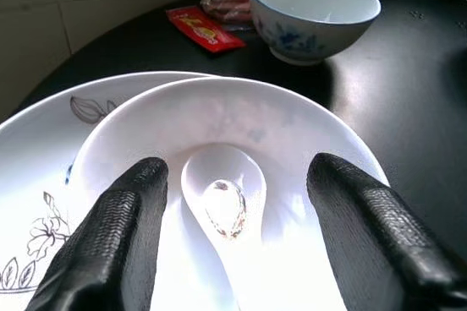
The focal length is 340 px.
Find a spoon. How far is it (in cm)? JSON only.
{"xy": [223, 185], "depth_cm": 18.4}
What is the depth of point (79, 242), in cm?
6.3
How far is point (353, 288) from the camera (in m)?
0.07
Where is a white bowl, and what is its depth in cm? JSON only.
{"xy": [310, 12], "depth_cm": 32.8}
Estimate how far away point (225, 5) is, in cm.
34.8
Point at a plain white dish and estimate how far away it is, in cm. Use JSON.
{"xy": [3, 225], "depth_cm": 16.3}
